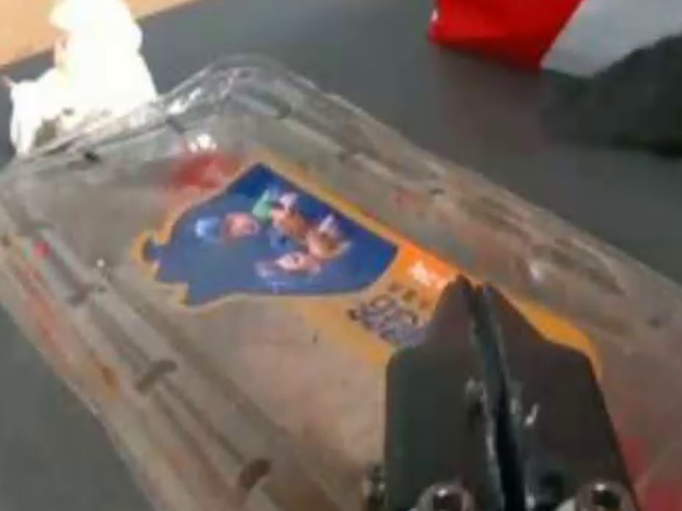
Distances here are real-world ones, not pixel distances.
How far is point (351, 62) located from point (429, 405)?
0.875 feet

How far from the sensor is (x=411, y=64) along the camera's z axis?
36.0cm

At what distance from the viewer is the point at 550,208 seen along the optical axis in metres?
0.258

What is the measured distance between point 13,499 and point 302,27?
0.884ft

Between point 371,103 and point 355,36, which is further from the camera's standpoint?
point 355,36

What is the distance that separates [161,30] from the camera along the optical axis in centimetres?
40.7

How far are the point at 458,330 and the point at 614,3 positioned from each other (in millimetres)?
205

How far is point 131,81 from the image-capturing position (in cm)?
28.8

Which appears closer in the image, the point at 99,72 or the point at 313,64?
the point at 99,72

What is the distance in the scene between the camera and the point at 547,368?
0.402 ft

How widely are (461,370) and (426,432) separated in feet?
0.047

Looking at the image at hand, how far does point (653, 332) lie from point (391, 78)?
173 mm

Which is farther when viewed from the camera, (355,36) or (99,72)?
(355,36)

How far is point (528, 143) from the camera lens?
0.295m

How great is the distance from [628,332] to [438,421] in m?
0.128

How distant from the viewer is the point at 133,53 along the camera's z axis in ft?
0.966

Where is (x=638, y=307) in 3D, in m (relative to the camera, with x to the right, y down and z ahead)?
(0.096, 0.012, 0.222)

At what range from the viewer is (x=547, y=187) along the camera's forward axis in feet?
0.881

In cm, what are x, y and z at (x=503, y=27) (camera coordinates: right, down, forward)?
(7.7, -8.1, 34.1)

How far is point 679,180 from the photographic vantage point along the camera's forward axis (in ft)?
0.875

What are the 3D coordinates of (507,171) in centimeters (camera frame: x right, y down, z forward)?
(6.6, -2.5, 27.9)
